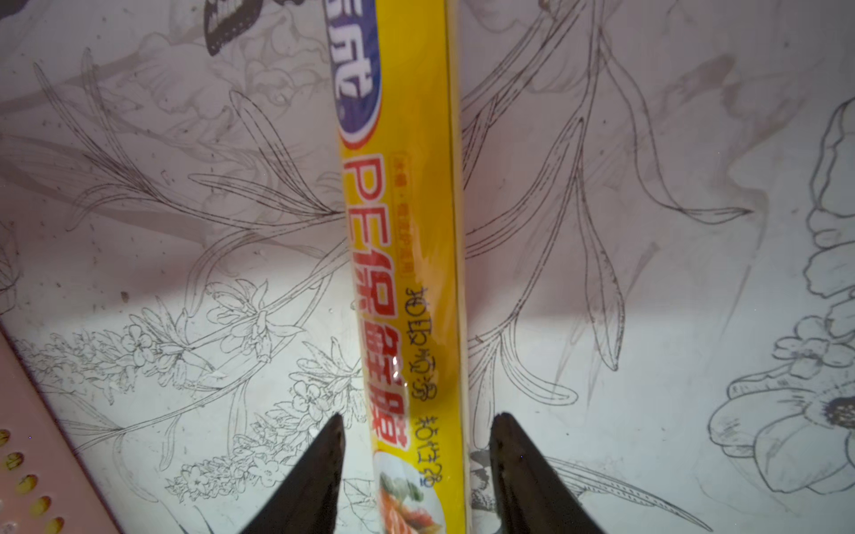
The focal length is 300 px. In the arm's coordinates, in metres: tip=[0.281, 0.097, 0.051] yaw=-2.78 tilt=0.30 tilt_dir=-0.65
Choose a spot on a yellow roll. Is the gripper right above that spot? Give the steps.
Yellow roll: pixel (407, 231)
Where the gripper would land: (424, 420)
Error right in the picture ~ -0.006 m
Error up in the picture ~ 0.059 m
Picture right, in the arm's axes = (cos(yaw), sin(yaw)) = (cos(-2.78), sin(-2.78)) = (-0.935, -0.354)
Picture up, in the arm's axes = (-sin(yaw), cos(yaw)) = (0.354, -0.935)
Move = error right * picture right + error up * picture up = -0.006 * (-0.935, -0.354) + 0.059 * (0.354, -0.935) = (0.026, -0.053) m
Target = tip + move = (0.281, 0.097) + (0.026, -0.053) = (0.307, 0.044) m
Length of the move = sqrt(0.026**2 + (-0.053)**2) = 0.059 m
Lined up (within 0.02 m)? 0.059 >= 0.02, so no
